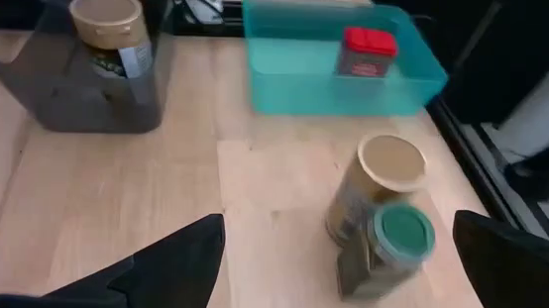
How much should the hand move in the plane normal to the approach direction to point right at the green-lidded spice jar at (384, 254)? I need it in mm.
right by 42 mm, down by 69 mm

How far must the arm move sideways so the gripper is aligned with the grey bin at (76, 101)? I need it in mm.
left by 231 mm

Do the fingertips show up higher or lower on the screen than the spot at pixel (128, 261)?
higher

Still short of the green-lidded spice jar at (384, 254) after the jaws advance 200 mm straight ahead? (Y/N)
N

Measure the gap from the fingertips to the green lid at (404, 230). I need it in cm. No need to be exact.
12 cm

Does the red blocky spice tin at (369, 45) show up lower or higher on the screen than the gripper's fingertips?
higher

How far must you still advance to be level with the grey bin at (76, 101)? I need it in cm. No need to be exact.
21 cm

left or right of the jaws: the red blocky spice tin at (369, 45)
right

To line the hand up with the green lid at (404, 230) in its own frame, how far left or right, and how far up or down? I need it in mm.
right by 56 mm, down by 57 mm

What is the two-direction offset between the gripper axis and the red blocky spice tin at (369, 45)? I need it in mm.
right by 67 mm, up by 64 mm

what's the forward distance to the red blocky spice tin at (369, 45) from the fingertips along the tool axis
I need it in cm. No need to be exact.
33 cm

